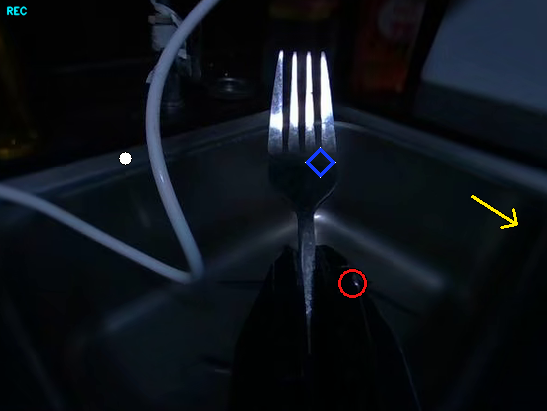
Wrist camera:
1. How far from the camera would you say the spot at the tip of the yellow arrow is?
18 inches.
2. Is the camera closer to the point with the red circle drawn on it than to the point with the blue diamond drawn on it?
Yes.
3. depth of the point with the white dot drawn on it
16 inches.
